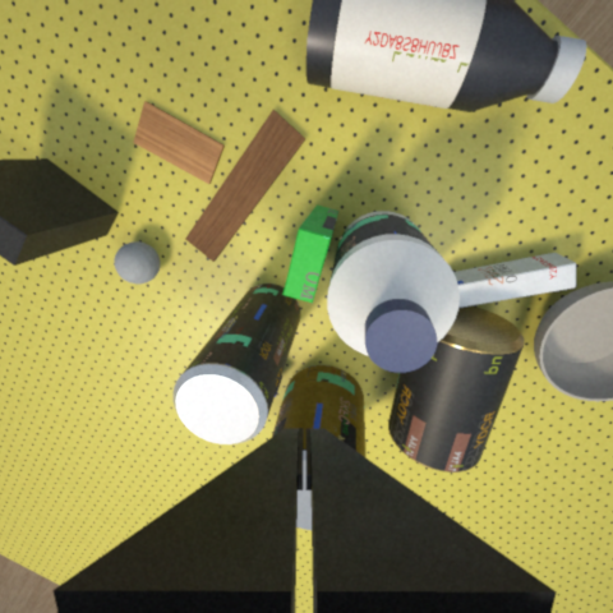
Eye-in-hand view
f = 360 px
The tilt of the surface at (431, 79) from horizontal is 42°.
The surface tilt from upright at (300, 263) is 90°.
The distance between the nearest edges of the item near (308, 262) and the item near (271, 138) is 35 mm.
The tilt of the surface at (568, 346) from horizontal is 0°.
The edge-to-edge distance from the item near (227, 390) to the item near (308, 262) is 33 mm.
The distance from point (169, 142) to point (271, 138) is 78 mm.
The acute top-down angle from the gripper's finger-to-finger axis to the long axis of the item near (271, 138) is 50°.
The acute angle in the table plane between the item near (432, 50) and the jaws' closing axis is 10°.
